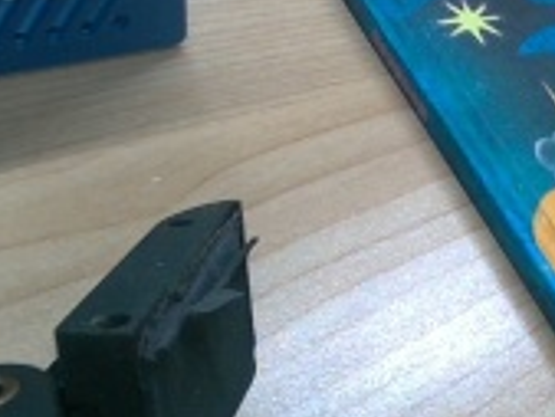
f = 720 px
Which lies at a shorter distance from the camera: the surface at (x=37, y=300) or the surface at (x=287, y=132)?
The surface at (x=37, y=300), I think.
I'd like to know which is nearer the camera: the surface at (x=494, y=244) or the surface at (x=326, y=57).
The surface at (x=494, y=244) is the nearer one.
Give me the depth of the surface at (x=369, y=307).
The camera is 0.137 meters from the surface at (x=369, y=307).
